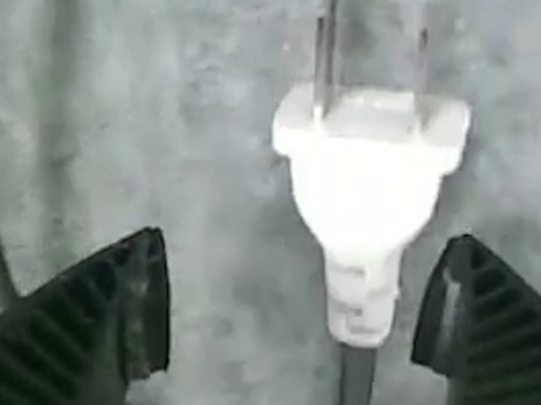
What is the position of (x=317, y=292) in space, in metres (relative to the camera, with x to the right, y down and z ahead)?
(0.007, 0.014, 0.148)

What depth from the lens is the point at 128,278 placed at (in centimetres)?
11.6

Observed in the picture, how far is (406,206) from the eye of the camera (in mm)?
124

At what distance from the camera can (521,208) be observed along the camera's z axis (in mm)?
137

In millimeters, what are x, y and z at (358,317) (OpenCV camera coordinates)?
(13, 17, 139)

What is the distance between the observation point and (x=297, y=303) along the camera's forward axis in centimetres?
14.9

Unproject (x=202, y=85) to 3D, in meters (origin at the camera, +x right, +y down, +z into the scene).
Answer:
(-0.010, -0.017, 0.130)

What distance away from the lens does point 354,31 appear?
0.124m

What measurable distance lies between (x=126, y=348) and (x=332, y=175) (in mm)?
34

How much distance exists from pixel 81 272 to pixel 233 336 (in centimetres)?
4.5

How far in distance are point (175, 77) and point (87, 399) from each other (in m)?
0.048

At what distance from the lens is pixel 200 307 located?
15.1 centimetres

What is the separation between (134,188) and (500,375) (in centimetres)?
6.1

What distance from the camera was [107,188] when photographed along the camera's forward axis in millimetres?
140

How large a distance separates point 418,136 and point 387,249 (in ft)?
0.055

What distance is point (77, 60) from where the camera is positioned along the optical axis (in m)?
0.129

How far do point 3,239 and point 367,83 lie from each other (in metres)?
0.063

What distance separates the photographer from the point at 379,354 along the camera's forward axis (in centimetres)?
15.4
